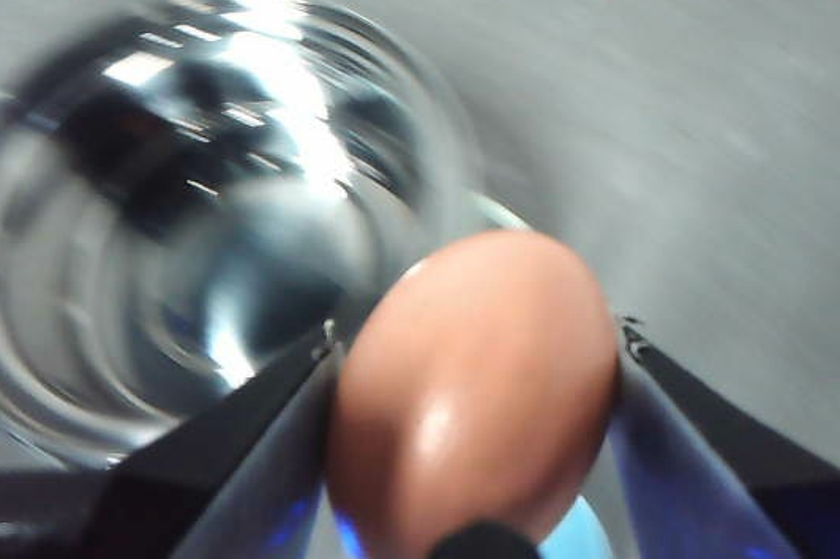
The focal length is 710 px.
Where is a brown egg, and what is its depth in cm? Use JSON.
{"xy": [477, 390], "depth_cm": 9.8}
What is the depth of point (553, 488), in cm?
9.8
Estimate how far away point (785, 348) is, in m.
0.428
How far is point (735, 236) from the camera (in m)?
0.457
